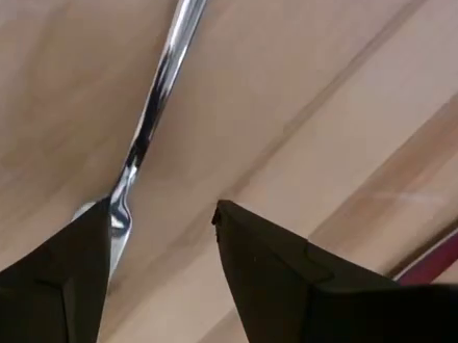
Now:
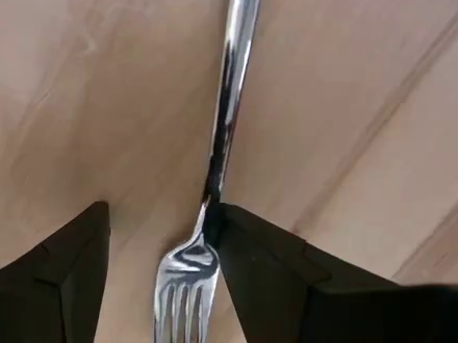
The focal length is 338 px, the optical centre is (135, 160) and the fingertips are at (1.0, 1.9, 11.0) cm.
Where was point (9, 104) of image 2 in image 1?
out of view
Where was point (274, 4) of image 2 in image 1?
[220, 3]
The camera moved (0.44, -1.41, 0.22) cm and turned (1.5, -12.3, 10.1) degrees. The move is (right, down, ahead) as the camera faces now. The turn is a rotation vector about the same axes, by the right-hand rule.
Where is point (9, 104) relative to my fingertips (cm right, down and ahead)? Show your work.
Same point in image 1: out of view, so can't triangulate
Estimated depth ≈ 9.4 cm
Right of the camera = (x - centre x) * depth / focal length = (9 - 135) * 9.4 / 338 = -3.5 cm
Down from the camera = (y - centre y) * depth / focal length = (104 - 160) * 9.4 / 338 = -1.6 cm
Offset = (right, down, depth) - fingertips = (-3.5, -1.6, 9.4) - (1.0, 1.9, 11.0) = (-4.5, -3.5, -1.6) cm
Between the fingers? no
